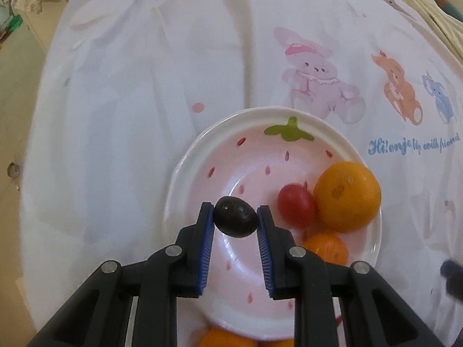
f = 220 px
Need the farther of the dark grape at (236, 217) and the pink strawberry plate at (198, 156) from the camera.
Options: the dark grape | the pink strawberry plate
the pink strawberry plate
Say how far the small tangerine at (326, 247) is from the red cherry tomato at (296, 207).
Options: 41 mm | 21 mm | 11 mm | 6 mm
41 mm
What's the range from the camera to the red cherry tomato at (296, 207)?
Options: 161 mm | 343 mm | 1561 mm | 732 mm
161 mm
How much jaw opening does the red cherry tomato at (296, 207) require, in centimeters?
3.1 cm
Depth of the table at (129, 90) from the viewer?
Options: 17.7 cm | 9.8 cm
17.7 cm
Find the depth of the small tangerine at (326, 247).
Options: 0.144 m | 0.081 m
0.144 m
